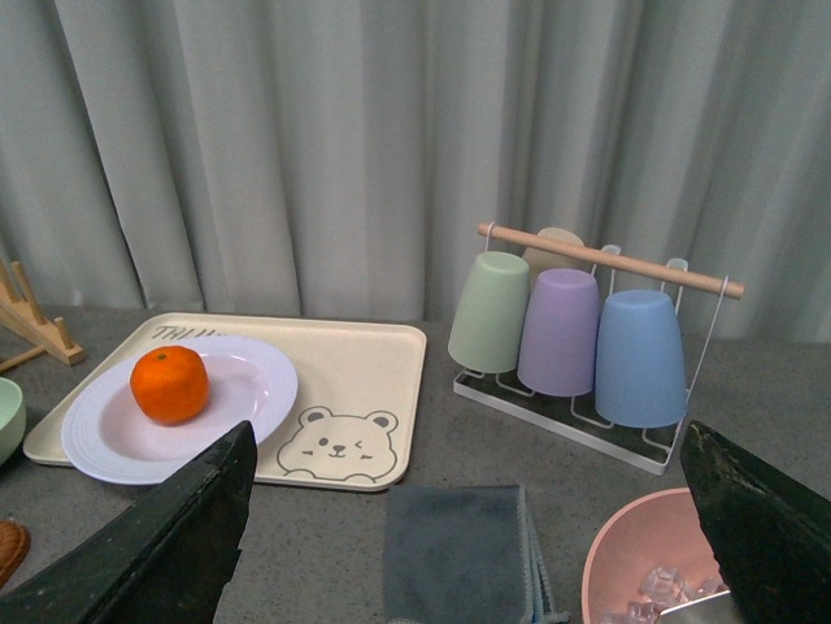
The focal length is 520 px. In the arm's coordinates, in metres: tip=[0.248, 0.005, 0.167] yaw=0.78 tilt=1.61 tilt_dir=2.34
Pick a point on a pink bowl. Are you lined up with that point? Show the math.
Pink bowl: pixel (636, 542)
Going straight down, the gripper lands: below the image
Error right in the image ≈ 0.138 m
Error up in the image ≈ 0.158 m
Image right, in the arm's axes = (cos(yaw), sin(yaw)) = (cos(0.78), sin(0.78)) = (0.711, 0.703)
Image up, in the arm's axes = (-sin(yaw), cos(yaw)) = (-0.703, 0.711)
Move = error right × image right + error up × image up = 0.138 × (0.711, 0.703) + 0.158 × (-0.703, 0.711) = (-0.013, 0.209) m
New position = tip + move = (0.248, 0.005) + (-0.013, 0.209) = (0.235, 0.214) m
Length of the move = √((-0.013)² + 0.209²) = 0.209 m
Lined up (within 0.02 m)? 0.209 ≥ 0.02, so no
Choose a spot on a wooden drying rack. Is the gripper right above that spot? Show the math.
Wooden drying rack: pixel (703, 282)
Going straight down, the gripper lands: below the image
Error right in the image ≈ 0.241 m
Error up in the image ≈ 0.334 m
Image right, in the arm's axes = (cos(yaw), sin(yaw)) = (cos(0.78), sin(0.78)) = (0.711, 0.703)
Image up, in the arm's axes = (-sin(yaw), cos(yaw)) = (-0.703, 0.711)
Move = error right × image right + error up × image up = 0.241 × (0.711, 0.703) + 0.334 × (-0.703, 0.711) = (-0.063, 0.407) m
New position = tip + move = (0.248, 0.005) + (-0.063, 0.407) = (0.185, 0.412) m
Length of the move = √((-0.063)² + 0.407²) = 0.412 m
Lined up (within 0.02 m)? 0.412 ≥ 0.02, so no
